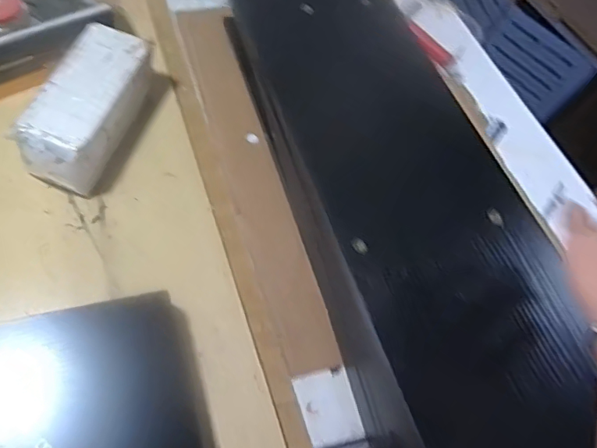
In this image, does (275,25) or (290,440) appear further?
(275,25)

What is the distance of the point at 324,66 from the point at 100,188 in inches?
14.43

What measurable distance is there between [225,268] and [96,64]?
1.048ft

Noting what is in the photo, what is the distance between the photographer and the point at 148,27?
32.92 inches

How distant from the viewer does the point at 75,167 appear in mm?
585

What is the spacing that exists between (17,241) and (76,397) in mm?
220

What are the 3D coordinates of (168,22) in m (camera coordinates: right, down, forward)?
(-0.236, -0.369, 0.868)

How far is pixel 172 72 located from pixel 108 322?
449 mm

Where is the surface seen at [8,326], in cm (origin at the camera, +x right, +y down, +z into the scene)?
(-30.6, 11.1, 50.5)

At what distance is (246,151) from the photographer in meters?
0.78

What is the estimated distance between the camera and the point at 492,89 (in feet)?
3.22

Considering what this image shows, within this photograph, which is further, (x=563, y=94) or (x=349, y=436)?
(x=563, y=94)

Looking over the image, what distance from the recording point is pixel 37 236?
613mm

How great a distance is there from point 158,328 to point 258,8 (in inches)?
19.52

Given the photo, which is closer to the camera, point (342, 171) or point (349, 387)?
point (349, 387)

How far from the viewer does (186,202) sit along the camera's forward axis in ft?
2.29

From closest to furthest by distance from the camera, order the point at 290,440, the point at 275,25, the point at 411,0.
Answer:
the point at 290,440
the point at 275,25
the point at 411,0

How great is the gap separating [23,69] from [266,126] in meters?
0.38

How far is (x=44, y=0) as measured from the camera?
0.76 meters

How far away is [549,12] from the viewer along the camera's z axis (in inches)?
65.00

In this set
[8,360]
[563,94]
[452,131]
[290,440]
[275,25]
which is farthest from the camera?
[563,94]

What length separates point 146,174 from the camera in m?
0.70

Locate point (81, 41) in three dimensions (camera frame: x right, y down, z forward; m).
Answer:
(-0.301, -0.254, 0.644)
